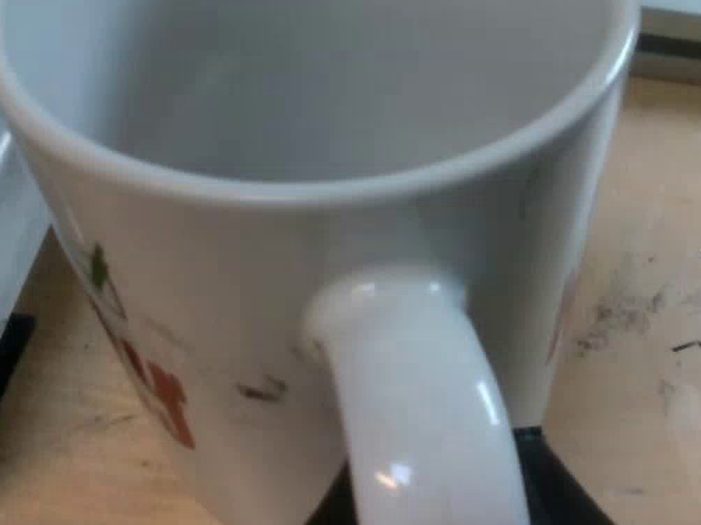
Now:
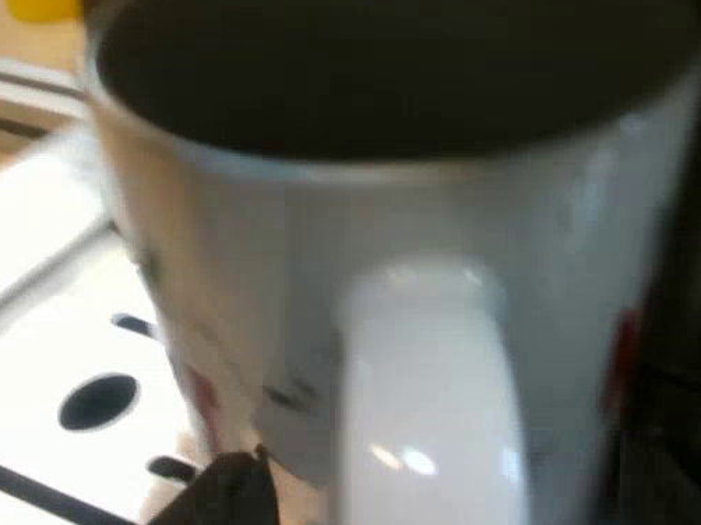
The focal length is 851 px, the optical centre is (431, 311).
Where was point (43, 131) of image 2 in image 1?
out of view
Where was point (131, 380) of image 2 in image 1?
out of view
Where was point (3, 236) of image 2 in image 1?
out of view
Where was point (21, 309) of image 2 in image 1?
out of view
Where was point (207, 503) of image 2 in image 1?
on the gripper
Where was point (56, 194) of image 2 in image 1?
out of view
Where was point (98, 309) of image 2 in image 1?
out of view
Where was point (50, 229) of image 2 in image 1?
out of view
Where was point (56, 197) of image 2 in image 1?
out of view
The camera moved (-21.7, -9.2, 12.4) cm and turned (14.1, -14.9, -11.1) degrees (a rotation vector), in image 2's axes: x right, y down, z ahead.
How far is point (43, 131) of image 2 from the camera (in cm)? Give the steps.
In image 1: out of view, so can't triangulate
Depth ≈ 34.7 cm
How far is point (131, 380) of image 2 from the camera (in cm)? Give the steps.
In image 1: out of view, so can't triangulate
Depth ≈ 20.2 cm
